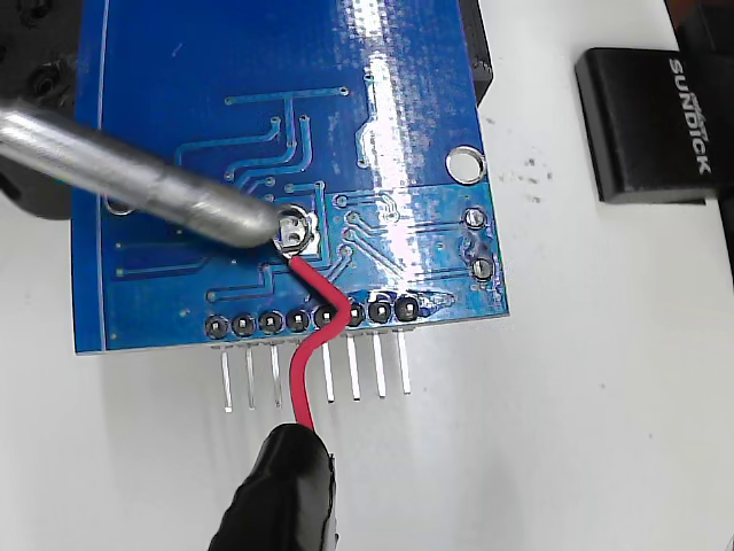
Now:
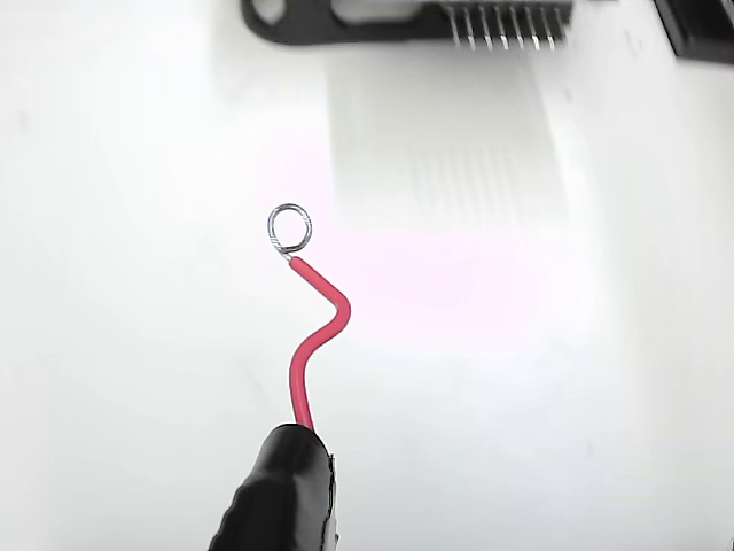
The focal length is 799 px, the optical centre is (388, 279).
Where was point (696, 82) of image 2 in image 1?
[625, 232]
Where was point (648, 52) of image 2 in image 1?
[559, 183]
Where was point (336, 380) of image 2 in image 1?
out of view
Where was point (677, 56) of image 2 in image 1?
[601, 192]
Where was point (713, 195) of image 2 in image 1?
[622, 430]
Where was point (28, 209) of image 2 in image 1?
out of view
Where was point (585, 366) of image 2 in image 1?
out of view
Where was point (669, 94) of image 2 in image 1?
[581, 262]
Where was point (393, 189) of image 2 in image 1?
[182, 456]
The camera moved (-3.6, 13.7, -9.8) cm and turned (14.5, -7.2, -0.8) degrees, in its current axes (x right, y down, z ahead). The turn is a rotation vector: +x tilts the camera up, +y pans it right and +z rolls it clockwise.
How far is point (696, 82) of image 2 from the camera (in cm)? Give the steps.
Same point in image 1: (625, 232)
Lens distortion: too large to triangulate
Depth by eye ≈ 32.7 cm
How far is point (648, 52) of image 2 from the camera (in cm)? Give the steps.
Same point in image 1: (559, 183)
Lens distortion: too large to triangulate
Depth by eye ≈ 33.4 cm
